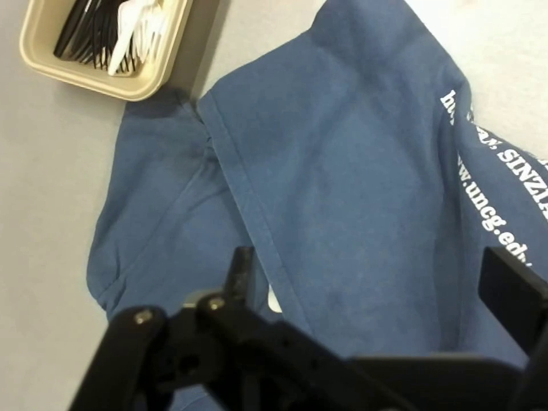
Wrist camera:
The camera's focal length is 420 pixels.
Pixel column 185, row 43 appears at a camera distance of 15 inches.
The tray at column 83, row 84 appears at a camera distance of 14 inches.
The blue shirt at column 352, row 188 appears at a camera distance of 13 inches.
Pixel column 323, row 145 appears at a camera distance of 14 inches.
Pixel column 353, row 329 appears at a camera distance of 13 inches.
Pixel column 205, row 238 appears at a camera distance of 15 inches.
